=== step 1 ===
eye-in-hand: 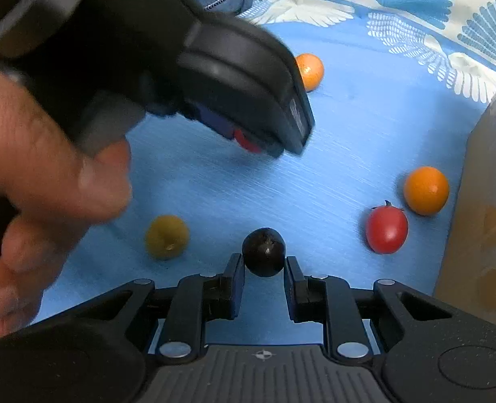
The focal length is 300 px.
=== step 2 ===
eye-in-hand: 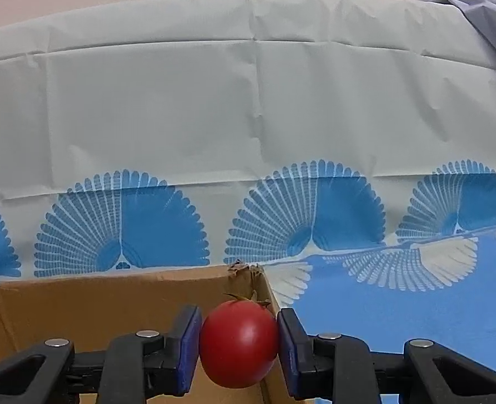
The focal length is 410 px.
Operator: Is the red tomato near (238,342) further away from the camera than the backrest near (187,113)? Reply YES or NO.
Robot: NO
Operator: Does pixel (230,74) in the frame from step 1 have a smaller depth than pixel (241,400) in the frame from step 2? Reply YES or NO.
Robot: YES
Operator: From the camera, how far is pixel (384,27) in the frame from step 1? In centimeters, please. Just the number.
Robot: 37.5
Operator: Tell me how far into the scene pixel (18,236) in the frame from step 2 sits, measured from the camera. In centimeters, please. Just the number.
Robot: 57.3
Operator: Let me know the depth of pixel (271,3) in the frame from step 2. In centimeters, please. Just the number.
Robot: 62.0
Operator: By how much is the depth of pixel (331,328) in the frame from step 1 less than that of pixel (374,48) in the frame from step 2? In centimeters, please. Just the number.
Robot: 58.8
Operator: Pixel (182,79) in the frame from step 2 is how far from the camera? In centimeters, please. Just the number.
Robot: 60.6
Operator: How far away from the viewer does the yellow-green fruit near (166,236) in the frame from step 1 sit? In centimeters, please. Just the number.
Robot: 18.2
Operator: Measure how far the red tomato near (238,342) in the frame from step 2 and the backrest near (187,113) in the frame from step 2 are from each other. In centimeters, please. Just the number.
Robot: 53.2
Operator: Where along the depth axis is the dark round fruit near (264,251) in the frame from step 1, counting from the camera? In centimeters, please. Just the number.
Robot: 13.9
